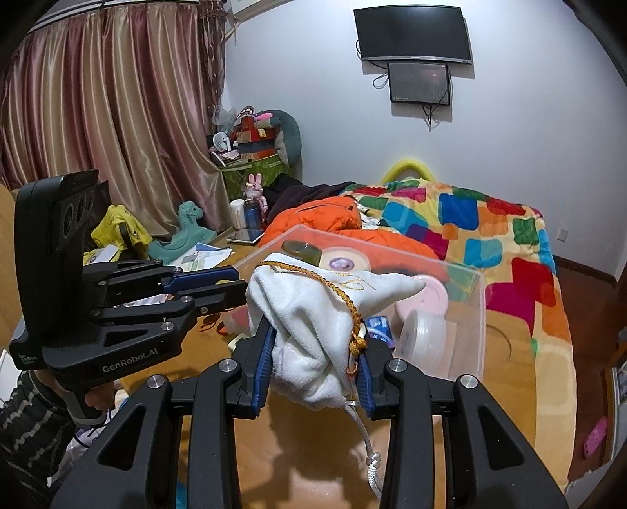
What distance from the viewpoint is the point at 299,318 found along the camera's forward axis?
0.093m

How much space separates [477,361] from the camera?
13.7 centimetres

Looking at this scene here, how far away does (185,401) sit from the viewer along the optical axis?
61 millimetres

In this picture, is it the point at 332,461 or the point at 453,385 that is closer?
the point at 453,385

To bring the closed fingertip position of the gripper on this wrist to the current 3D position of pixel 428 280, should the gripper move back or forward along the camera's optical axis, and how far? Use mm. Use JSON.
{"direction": "forward", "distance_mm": 110}

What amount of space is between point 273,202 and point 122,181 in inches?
45.24

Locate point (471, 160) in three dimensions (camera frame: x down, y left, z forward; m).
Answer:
(-0.660, -1.073, 1.238)

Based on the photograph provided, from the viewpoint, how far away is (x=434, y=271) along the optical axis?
0.843 ft

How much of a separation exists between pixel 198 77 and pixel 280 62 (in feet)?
2.322

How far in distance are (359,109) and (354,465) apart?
1.831 meters

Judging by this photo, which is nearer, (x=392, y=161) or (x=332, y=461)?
(x=332, y=461)

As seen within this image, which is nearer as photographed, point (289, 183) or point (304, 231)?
point (304, 231)

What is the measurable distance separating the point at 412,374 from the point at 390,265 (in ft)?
0.757

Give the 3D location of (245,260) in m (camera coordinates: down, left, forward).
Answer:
(0.000, 0.072, 0.269)

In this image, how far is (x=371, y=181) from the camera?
172.8 cm

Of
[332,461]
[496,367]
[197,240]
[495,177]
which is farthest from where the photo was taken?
[197,240]

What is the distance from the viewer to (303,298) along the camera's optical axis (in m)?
0.093

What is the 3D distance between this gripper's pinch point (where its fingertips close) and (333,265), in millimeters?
148

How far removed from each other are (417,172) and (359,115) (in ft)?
1.897

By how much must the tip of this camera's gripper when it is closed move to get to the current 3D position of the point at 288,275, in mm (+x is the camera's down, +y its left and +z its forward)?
(-30, 10, -21)

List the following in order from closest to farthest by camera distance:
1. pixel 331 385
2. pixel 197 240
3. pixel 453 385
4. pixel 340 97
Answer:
pixel 453 385
pixel 331 385
pixel 340 97
pixel 197 240

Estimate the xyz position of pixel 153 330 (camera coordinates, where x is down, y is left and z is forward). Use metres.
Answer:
(0.036, 0.079, 0.101)

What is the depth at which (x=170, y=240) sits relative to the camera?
164.5cm

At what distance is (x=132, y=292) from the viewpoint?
14.4 centimetres

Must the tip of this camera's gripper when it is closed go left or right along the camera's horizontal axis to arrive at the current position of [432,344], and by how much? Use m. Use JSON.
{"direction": "right", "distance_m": 0.101}

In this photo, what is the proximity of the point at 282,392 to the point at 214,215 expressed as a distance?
2.048 metres

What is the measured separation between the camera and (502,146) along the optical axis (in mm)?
1054
